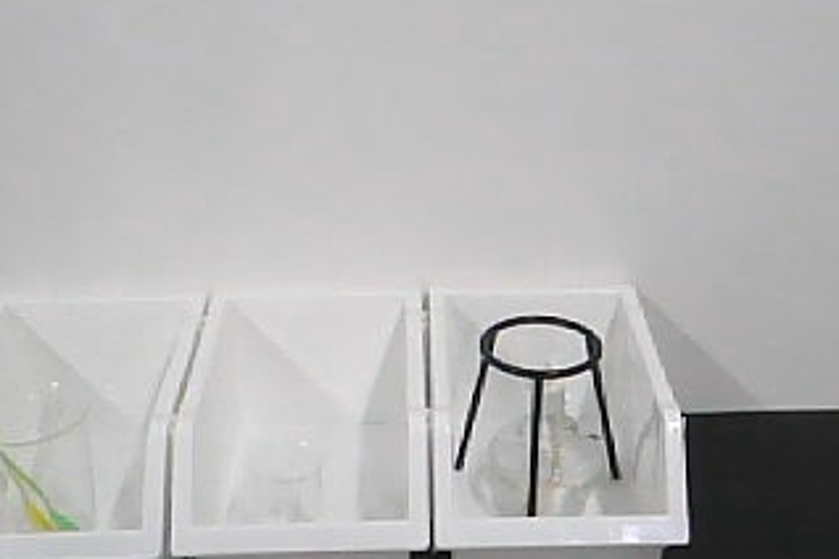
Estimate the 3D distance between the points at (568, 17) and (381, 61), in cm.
13.2
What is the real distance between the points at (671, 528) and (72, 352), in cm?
45.8
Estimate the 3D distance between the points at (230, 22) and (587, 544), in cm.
41.7
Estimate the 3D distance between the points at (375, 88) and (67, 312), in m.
0.279
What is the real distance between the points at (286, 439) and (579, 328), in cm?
23.7
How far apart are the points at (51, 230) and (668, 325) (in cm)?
45.9
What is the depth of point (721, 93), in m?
0.909
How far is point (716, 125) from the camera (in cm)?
92.1
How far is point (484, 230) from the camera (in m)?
0.948
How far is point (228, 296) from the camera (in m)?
0.947
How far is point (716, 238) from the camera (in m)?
0.953
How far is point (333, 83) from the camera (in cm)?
89.5
